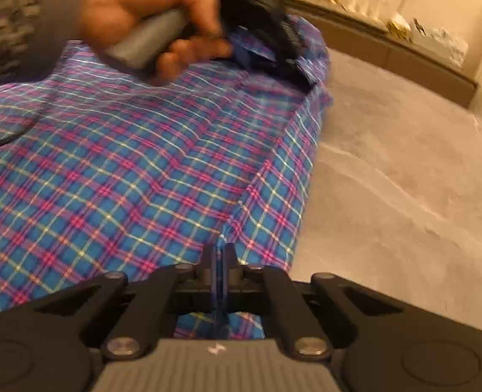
larger camera distance the spot at pixel (x=268, y=10) or the spot at pixel (x=436, y=329) = the spot at pixel (x=268, y=10)
the spot at pixel (x=365, y=94) compared to the spot at pixel (x=370, y=306), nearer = the spot at pixel (x=370, y=306)
the spot at pixel (x=149, y=54)-the spot at pixel (x=381, y=140) closer to camera = the spot at pixel (x=149, y=54)
the spot at pixel (x=381, y=140) distance from the spot at pixel (x=365, y=94) = 125 millimetres
